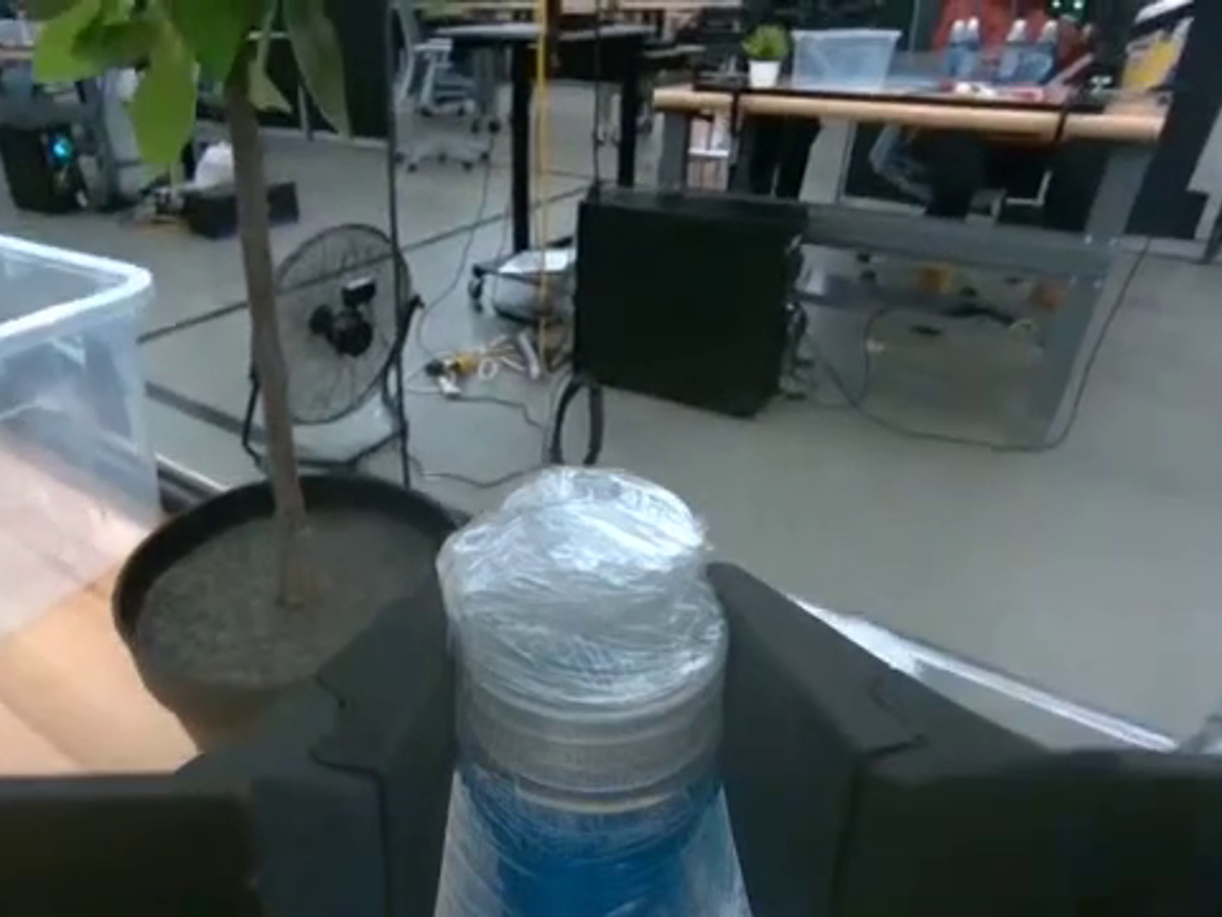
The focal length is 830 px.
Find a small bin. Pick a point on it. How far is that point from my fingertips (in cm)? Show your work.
Where the fingertips would meet: at (574, 603), depth ≈ 10.9 cm
Small bin: at (843, 54), depth ≈ 235.3 cm
Forward = object depth - fingertip depth = 235.3 - 10.9 = 224.4 cm
Right of the fingertips ≈ 99.6 cm
Down from the fingertips ≈ -119.3 cm
Straight-line distance = √(forward² + right² + down²) = √(224.4² + 99.6² + (-119.3)²) = 273.0 cm
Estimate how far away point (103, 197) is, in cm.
447.7
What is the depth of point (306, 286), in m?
2.003
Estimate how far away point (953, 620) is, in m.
1.651
